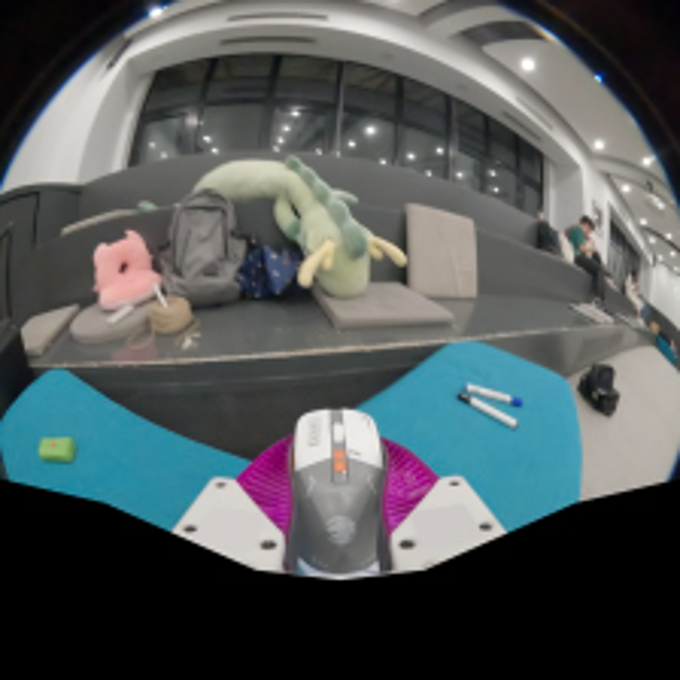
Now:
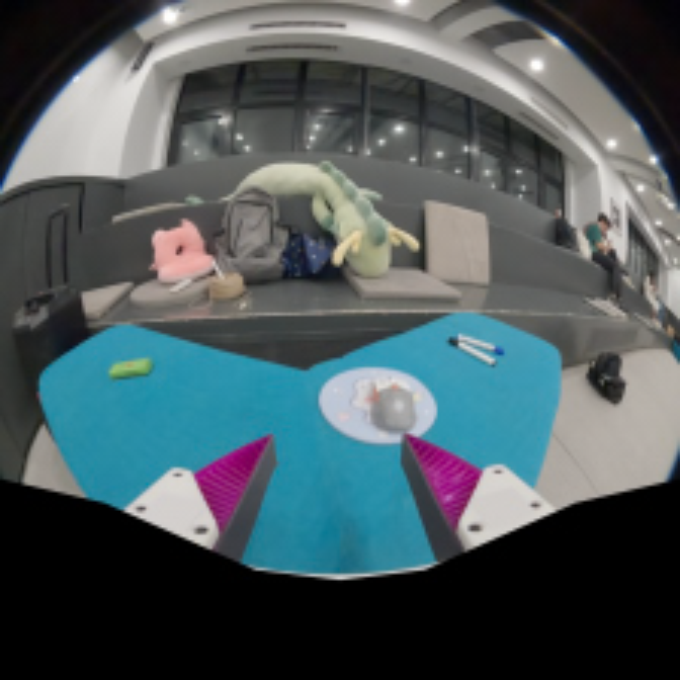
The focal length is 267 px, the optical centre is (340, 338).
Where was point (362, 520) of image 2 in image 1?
out of view
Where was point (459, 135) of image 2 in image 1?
[438, 134]
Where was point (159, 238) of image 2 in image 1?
[101, 254]
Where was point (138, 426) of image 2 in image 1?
hidden
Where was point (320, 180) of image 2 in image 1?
[285, 179]
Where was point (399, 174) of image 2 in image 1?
[373, 174]
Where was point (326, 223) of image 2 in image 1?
[291, 231]
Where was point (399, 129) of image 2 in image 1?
[373, 128]
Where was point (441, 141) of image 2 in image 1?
[418, 141]
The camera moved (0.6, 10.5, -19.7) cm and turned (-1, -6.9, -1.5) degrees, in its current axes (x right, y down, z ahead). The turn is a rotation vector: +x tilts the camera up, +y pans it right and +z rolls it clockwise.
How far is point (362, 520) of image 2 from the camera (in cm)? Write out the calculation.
In image 1: out of view, so can't triangulate
Depth ≈ 23.8 cm
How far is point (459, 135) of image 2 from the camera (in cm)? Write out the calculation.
In image 1: (438, 134)
Lens distortion: too large to triangulate
Depth ≈ 233.3 cm
